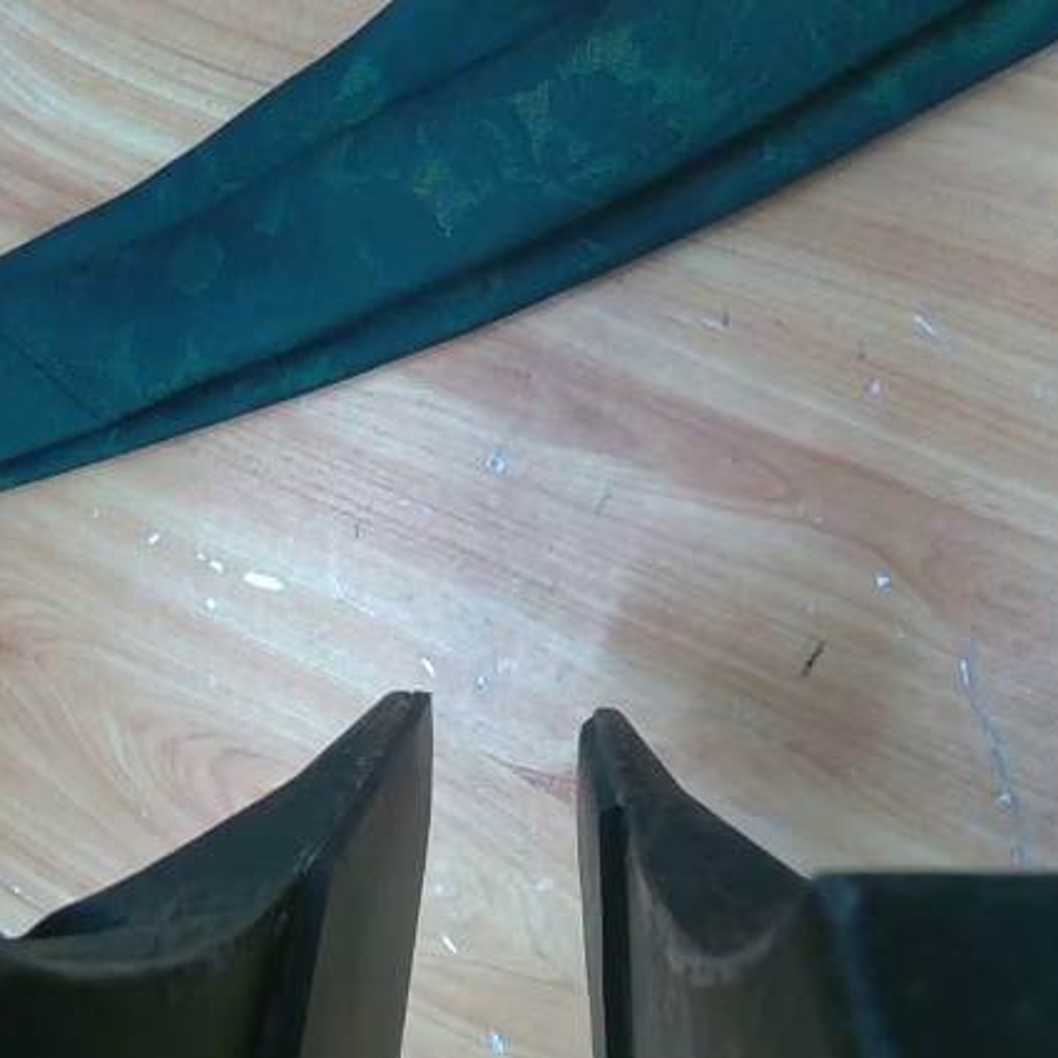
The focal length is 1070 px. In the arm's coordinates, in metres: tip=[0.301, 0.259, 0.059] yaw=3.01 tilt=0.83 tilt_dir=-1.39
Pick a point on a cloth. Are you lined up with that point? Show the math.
Cloth: at (511, 138)
Spot straight below the gripper: (588, 668)
Gap right in the image ≈ -0.006 m
Gap up in the image ≈ 0.087 m
Image right, in the arm's axes = (cos(yaw), sin(yaw)) = (cos(3.01), sin(3.01)) = (-0.991, 0.131)
Image up, in the arm's axes = (-sin(yaw), cos(yaw)) = (-0.131, -0.991)
Move = gap right × image right + gap up × image up = -0.006 × (-0.991, 0.131) + 0.087 × (-0.131, -0.991) = (-0.005, -0.087) m
Goal = tip + move = (0.301, 0.259) + (-0.005, -0.087) = (0.296, 0.172) m
Length of the move = √((-0.005)² + (-0.087)²) = 0.087 m
Lined up (within 0.02 m)? 0.087 ≥ 0.02, so no
